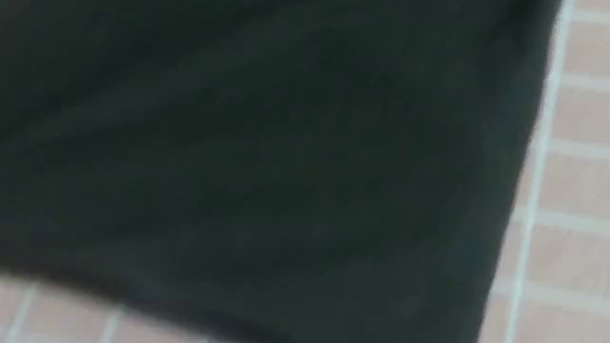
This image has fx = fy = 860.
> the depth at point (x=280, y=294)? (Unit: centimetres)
around 39.2 centimeters
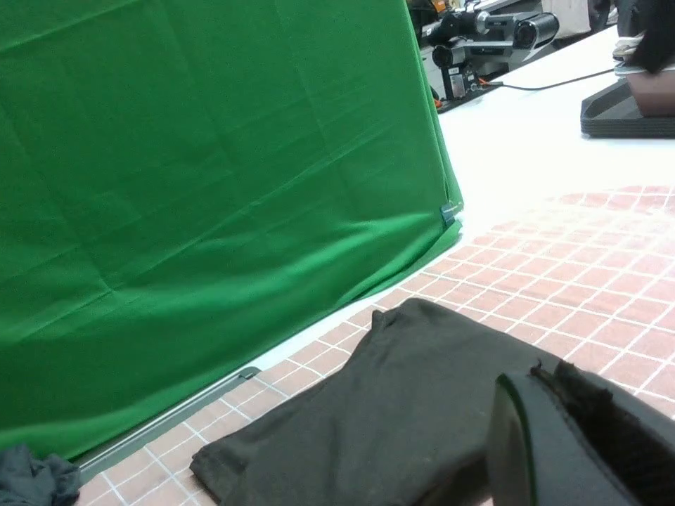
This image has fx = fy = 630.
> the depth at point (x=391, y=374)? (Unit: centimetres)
around 62.5 centimeters
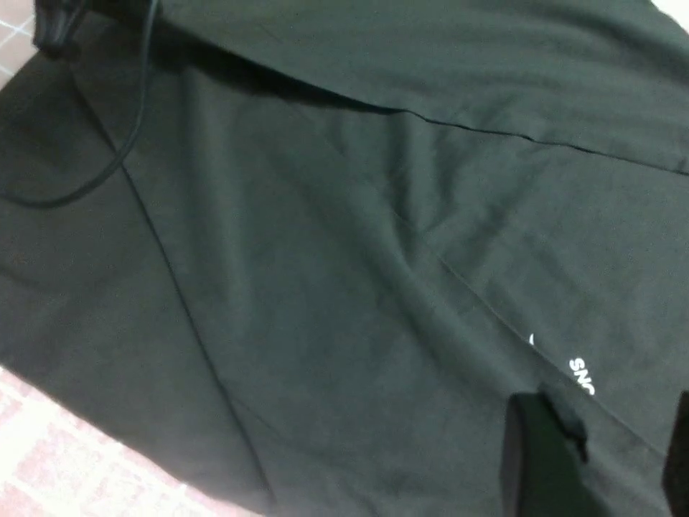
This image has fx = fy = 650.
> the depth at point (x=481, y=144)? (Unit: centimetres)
around 47.7 centimeters
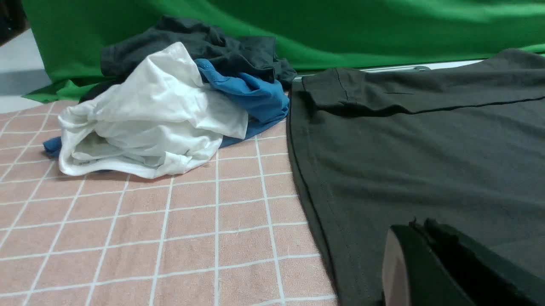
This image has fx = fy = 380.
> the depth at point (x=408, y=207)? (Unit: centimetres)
around 35.3 centimeters
